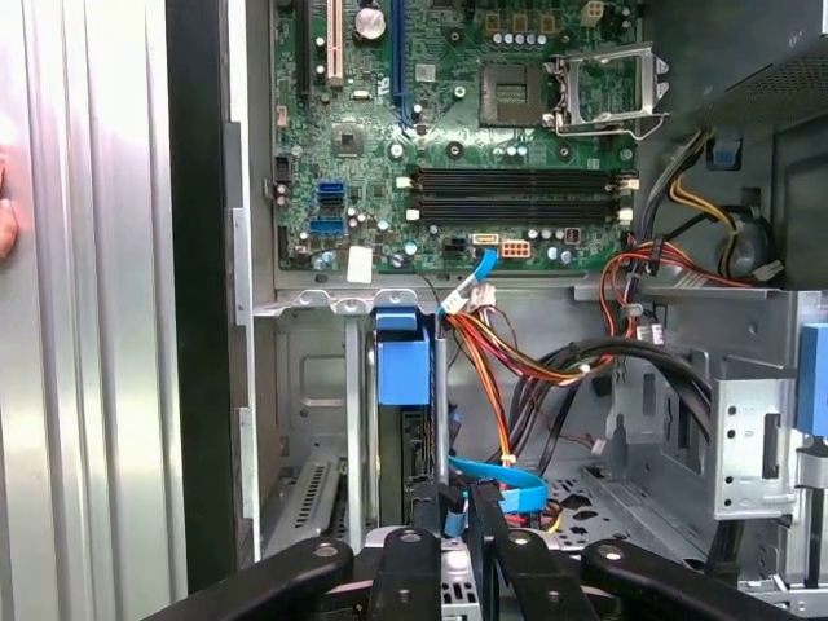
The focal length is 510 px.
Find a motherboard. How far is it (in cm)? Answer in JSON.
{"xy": [421, 154], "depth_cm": 34.4}
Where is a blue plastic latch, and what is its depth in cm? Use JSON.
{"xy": [811, 388], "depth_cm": 20.8}
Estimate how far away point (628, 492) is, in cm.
35.0
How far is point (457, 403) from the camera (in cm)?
37.2
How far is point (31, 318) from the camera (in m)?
0.354
